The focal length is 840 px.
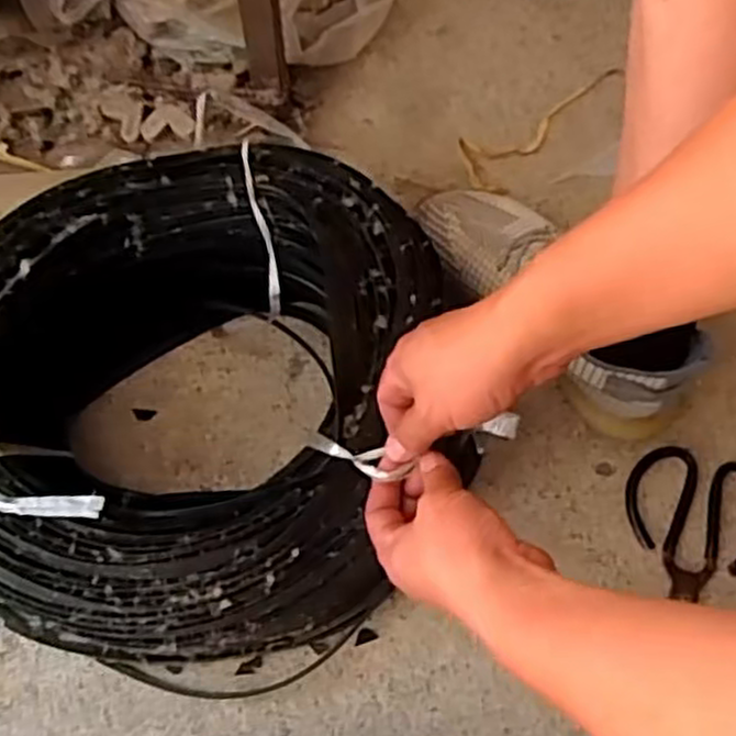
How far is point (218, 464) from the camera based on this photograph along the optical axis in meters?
0.723

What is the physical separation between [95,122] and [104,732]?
557mm

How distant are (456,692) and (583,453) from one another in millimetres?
232

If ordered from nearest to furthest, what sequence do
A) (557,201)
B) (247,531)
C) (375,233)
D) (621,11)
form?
(247,531) < (375,233) < (557,201) < (621,11)

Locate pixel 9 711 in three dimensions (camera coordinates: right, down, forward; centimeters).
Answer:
(-28.8, 27.5, 65.8)

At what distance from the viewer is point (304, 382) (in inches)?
29.56

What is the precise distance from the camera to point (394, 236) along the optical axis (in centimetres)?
63.5

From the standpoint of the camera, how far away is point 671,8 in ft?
1.508

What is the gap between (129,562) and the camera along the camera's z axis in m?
0.564

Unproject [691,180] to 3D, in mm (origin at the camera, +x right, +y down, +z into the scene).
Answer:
(144, -83, 383)

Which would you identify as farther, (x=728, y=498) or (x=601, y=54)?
(x=601, y=54)

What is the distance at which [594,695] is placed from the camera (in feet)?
1.147

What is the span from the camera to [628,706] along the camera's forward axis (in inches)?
12.98

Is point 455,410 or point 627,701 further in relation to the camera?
point 455,410

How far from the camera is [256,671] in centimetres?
66.8

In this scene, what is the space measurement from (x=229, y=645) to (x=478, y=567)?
25.5 cm

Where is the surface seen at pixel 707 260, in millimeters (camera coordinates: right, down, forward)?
(154, -48, 387)

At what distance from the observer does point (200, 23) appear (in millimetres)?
798

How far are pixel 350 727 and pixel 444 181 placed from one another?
495 millimetres

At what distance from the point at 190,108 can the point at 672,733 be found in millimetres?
698

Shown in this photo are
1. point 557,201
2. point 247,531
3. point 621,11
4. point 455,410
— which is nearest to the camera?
point 455,410

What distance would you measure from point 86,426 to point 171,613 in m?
0.225
